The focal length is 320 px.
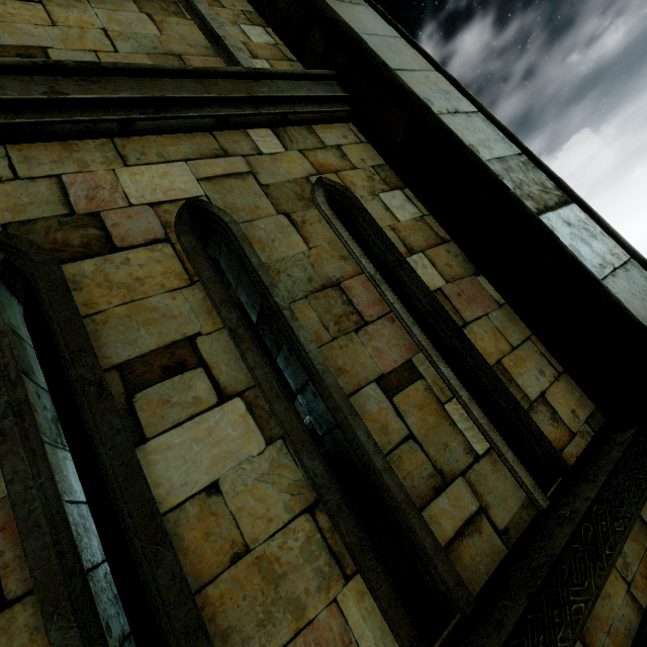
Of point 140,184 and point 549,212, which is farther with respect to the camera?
point 549,212

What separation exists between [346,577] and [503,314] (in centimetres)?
199

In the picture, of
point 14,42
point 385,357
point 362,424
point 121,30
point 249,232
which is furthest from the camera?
point 121,30

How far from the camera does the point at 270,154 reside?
248cm

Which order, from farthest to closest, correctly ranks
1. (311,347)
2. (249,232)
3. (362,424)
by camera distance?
1. (249,232)
2. (311,347)
3. (362,424)

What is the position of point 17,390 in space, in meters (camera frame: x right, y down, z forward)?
(-1.22, 0.27, 1.29)

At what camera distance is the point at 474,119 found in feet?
8.66

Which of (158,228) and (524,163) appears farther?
(524,163)

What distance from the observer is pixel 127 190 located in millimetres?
1916

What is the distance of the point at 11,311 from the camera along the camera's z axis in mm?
1549

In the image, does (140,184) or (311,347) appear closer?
(311,347)

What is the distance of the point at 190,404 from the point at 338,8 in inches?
141

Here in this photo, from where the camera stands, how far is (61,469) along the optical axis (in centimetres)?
130

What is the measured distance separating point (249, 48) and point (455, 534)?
4260mm

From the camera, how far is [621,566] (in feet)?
5.64

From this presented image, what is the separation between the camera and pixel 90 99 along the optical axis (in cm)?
197

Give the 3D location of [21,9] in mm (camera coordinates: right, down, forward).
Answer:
(-2246, -2337, 2408)

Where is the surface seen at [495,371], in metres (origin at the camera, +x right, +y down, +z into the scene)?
(1.13, 0.31, 2.12)

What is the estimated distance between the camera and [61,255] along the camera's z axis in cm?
161

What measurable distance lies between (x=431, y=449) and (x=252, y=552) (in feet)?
3.23

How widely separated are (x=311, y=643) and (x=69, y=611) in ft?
2.71

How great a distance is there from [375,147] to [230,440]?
2753 mm

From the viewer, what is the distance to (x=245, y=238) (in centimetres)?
197
